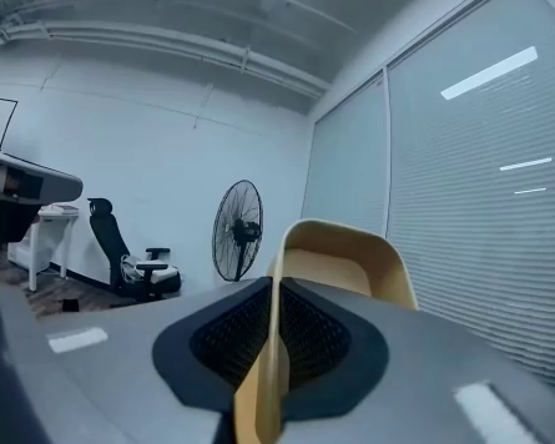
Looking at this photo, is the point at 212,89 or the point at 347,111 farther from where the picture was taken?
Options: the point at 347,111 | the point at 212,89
the point at 212,89
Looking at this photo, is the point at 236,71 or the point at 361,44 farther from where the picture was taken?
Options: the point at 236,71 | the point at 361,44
the point at 236,71
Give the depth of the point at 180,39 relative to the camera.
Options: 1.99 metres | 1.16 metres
1.16 metres
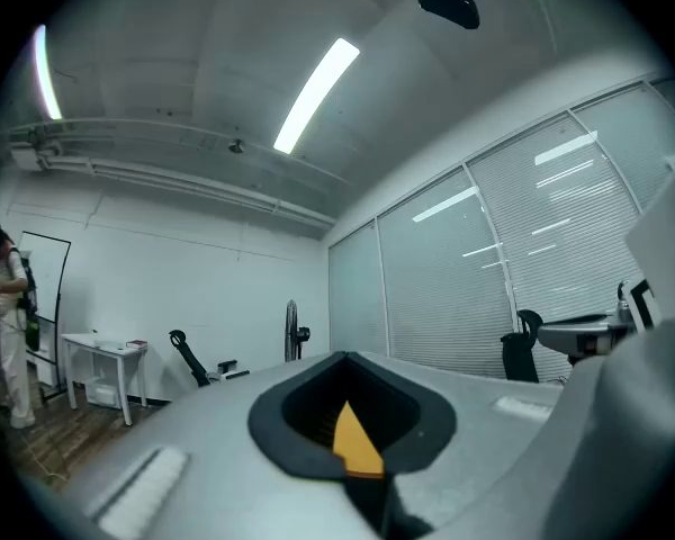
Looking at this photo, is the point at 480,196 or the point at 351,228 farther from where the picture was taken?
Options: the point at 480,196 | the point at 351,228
the point at 351,228
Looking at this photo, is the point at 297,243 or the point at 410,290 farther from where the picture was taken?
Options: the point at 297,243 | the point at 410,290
the point at 297,243
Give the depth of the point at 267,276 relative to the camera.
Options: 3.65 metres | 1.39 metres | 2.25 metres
2.25 metres
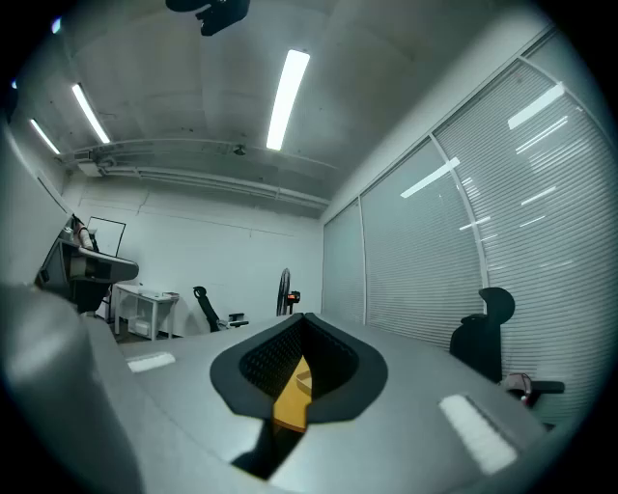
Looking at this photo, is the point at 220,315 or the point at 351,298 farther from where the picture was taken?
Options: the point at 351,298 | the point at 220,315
the point at 220,315
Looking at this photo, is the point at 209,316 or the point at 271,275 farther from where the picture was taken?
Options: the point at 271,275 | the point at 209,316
the point at 271,275
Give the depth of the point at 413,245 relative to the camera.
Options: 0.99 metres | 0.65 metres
0.99 metres
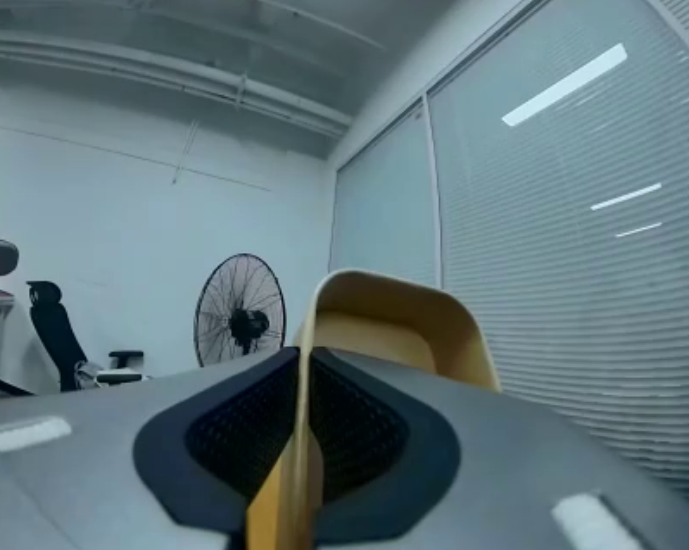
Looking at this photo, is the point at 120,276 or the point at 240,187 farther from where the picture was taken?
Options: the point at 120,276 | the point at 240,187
the point at 240,187
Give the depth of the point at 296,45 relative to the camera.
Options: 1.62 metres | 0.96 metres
1.62 metres
